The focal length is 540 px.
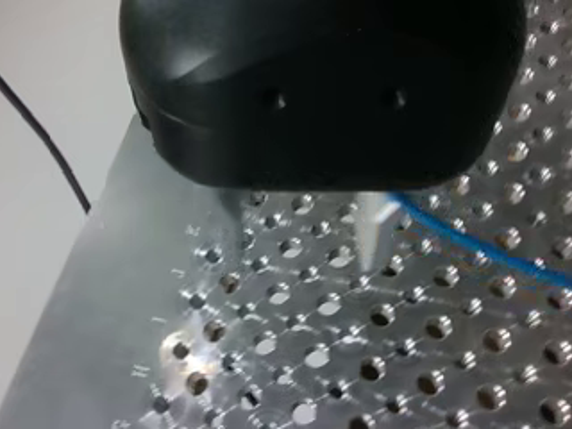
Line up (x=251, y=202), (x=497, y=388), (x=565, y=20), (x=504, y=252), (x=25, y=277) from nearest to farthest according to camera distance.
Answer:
(x=497, y=388) < (x=504, y=252) < (x=251, y=202) < (x=565, y=20) < (x=25, y=277)

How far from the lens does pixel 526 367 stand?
193 millimetres

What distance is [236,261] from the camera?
0.727 feet

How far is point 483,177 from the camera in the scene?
22.8 centimetres

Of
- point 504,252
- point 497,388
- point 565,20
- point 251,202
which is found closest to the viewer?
point 497,388

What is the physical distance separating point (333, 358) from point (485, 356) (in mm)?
54

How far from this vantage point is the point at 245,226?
229mm

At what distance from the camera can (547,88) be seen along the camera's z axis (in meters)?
0.244

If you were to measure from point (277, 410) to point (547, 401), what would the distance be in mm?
92

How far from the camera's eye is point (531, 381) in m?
0.191

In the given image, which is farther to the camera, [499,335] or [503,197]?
[503,197]

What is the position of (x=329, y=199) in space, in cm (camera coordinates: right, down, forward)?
(1.9, -0.6, 23.1)

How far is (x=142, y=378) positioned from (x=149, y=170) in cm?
9.3

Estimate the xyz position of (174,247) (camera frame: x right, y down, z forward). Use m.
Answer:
(-0.047, 0.014, 0.227)

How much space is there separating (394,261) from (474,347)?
0.140 feet

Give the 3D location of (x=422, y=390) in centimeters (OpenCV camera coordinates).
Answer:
(4.8, 6.2, 19.2)

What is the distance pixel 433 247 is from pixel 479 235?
0.018 meters

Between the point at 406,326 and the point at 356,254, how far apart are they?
0.034m

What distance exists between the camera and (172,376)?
202mm

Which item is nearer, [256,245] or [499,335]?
[499,335]

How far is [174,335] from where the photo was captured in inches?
8.26

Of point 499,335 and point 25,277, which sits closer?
point 499,335

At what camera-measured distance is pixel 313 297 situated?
212 mm
